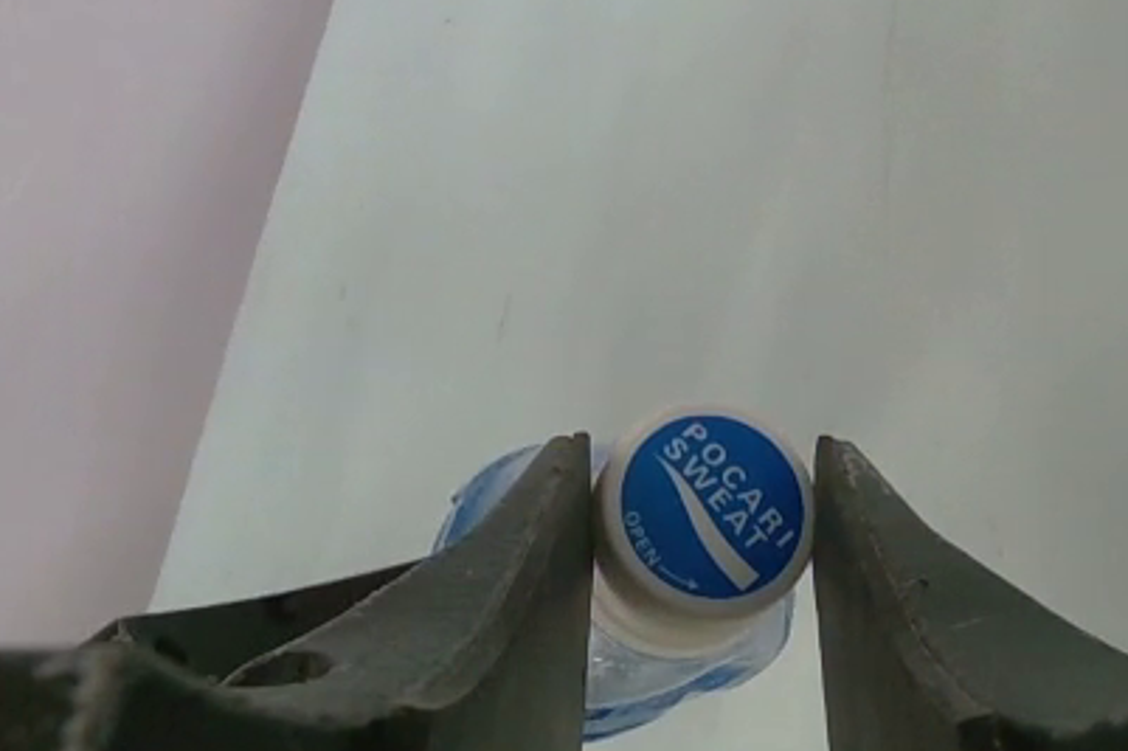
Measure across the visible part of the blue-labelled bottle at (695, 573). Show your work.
True size ≈ 2.3 cm
Endpoints: (599, 570), (798, 577)
Size in the image = √((798 − 599)² + (577 − 570)²) = 199 px
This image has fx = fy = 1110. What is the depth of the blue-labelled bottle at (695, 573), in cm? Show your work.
Distance from the camera = focal length × true size ÷ size in the image = 1110 × 2.3 ÷ 199 = 12.8 cm
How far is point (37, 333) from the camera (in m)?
0.648
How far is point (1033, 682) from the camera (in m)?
0.072
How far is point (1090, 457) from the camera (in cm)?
35.5
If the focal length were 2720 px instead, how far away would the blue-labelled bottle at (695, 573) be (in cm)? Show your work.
Distance from the camera = focal length × true size ÷ size in the image = 2720 × 2.3 ÷ 199 = 31.4 cm
